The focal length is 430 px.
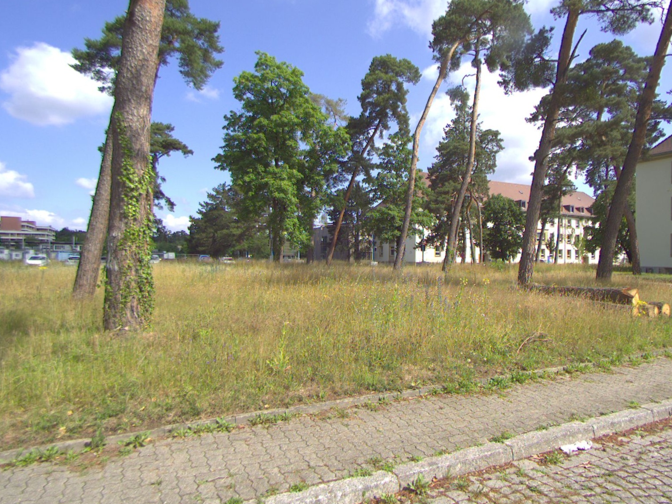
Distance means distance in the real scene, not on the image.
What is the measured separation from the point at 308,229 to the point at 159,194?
50.7 feet

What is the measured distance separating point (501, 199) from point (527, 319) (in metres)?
72.1

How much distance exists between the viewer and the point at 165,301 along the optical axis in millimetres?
9642

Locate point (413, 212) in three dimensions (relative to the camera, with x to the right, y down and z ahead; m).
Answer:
(7.27, -3.52, 40.41)

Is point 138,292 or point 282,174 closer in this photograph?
point 138,292

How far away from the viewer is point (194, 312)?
805 cm

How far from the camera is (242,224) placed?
219 ft

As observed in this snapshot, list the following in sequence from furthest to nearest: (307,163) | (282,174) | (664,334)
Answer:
(307,163) > (282,174) > (664,334)

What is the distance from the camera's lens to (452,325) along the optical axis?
706cm

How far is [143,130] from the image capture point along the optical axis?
19.6 ft

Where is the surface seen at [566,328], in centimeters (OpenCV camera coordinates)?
(376, 119, 693)

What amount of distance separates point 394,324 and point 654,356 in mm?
3941

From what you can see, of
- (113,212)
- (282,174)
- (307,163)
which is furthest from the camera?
(307,163)

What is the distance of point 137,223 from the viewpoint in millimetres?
5965

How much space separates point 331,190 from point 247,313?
1267 inches

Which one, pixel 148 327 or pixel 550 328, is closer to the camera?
pixel 148 327

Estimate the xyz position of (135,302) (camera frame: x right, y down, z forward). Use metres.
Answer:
(-2.75, 0.66, 6.02)

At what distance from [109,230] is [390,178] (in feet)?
123

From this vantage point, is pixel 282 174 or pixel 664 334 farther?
pixel 282 174

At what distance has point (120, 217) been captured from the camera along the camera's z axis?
5820 mm

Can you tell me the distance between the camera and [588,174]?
6229 centimetres

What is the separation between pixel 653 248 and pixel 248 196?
134ft

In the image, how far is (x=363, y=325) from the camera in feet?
23.1
